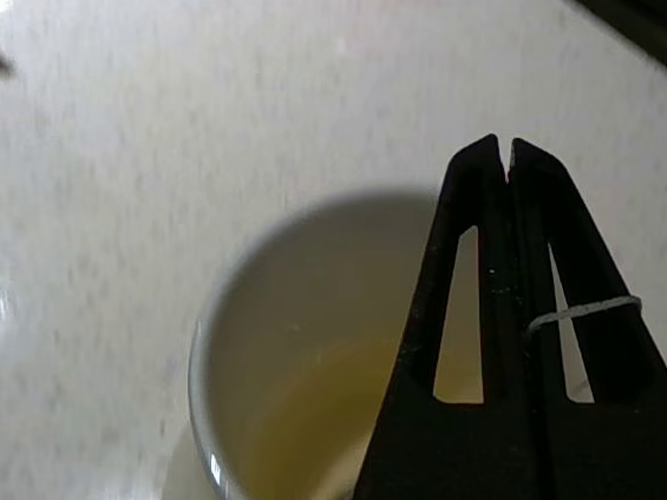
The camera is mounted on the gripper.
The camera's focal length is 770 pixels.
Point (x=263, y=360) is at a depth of 18 cm.
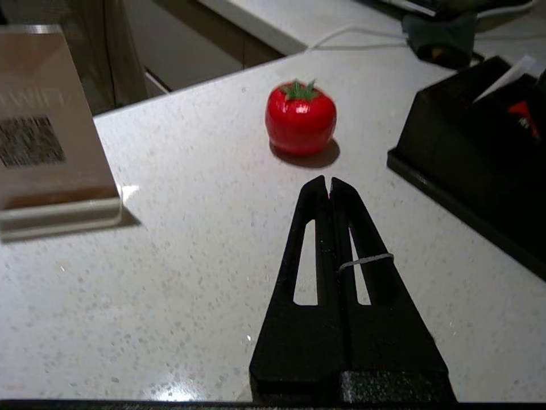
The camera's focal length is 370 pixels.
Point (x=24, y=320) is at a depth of 28 cm.
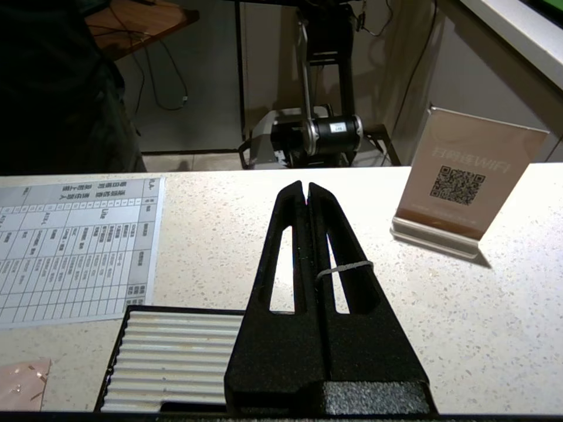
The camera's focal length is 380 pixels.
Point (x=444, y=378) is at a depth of 35 cm.
